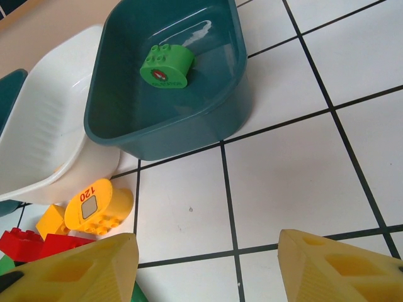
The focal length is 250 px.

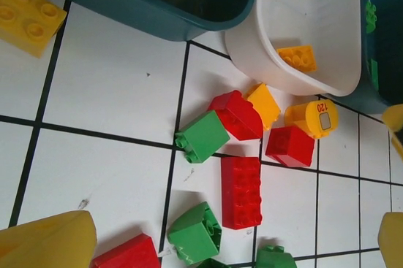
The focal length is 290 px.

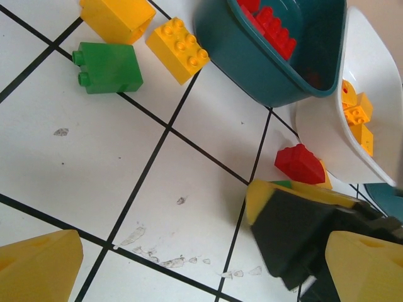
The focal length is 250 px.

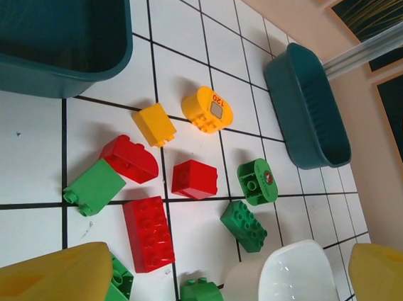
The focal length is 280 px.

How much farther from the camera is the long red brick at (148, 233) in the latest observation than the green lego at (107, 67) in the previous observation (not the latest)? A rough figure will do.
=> 0.08 meters
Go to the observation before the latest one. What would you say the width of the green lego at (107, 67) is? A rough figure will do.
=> 0.04 meters
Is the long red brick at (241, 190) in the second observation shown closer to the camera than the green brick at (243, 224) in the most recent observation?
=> yes
